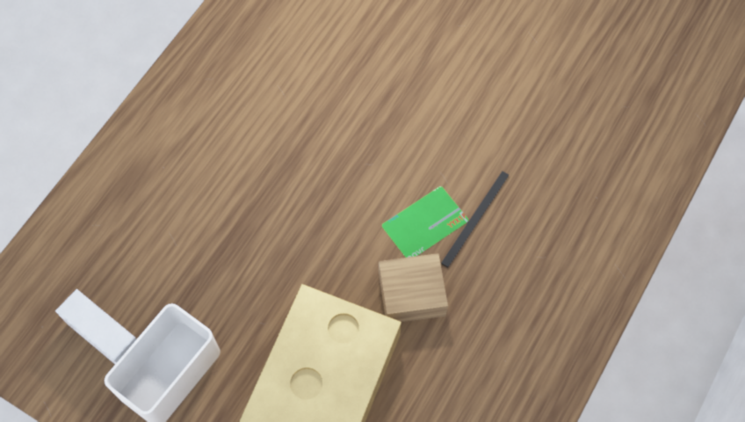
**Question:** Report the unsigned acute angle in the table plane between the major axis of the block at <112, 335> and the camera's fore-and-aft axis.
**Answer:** 52°

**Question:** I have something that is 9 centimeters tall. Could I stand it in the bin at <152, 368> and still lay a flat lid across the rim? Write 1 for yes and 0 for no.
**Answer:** 0

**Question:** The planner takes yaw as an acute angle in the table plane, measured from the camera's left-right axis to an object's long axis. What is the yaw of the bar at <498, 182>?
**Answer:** 57°

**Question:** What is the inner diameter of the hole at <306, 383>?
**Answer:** 3 centimeters

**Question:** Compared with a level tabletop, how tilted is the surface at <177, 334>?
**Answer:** 0°

